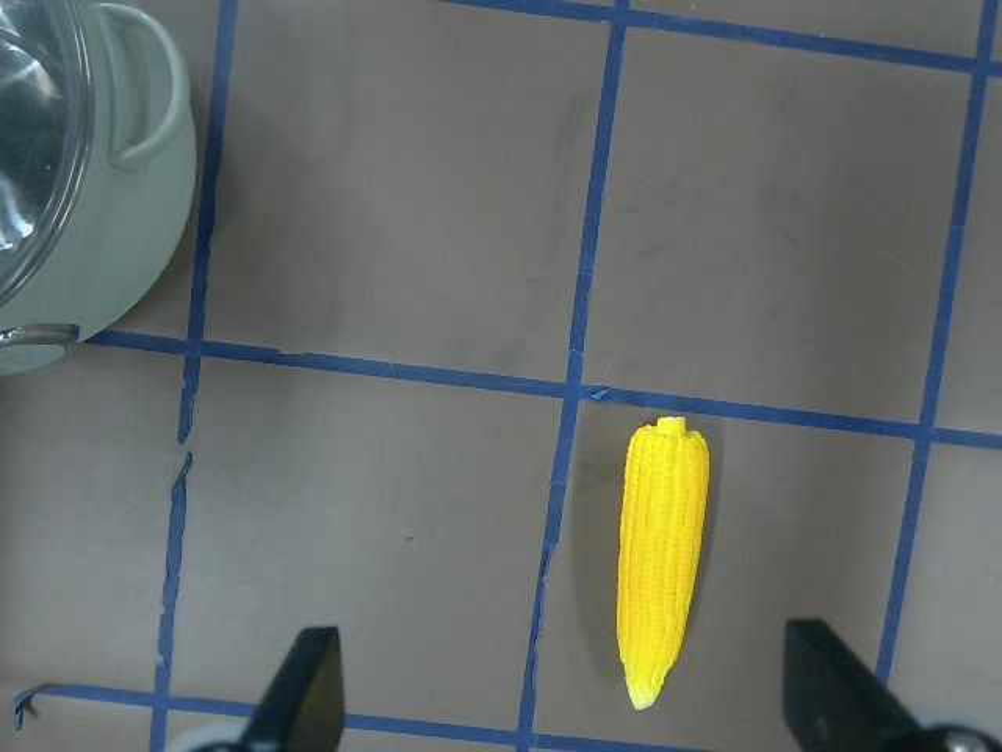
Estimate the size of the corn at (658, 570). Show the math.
Actual size: about 18.5 cm
Edges: (646, 706), (672, 418)
Size in the image = sqrt((672 - 646)^2 + (706 - 418)^2) = 289 px
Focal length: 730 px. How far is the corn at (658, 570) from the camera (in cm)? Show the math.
Distance from the camera = focal length * actual size / size in the image = 730 * 18.5 / 289 = 46.7 cm
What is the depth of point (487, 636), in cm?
48.1
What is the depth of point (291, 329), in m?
0.462
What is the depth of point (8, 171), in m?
0.399
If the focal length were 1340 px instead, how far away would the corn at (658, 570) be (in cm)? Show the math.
Distance from the camera = focal length * actual size / size in the image = 1340 * 18.5 / 289 = 85.8 cm
